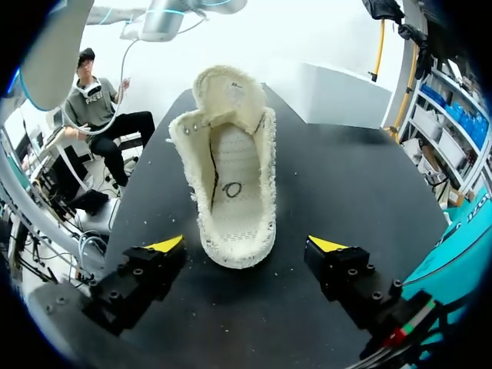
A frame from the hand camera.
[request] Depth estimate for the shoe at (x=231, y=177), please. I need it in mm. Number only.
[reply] 214
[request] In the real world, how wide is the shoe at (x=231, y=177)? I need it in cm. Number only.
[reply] 8.3
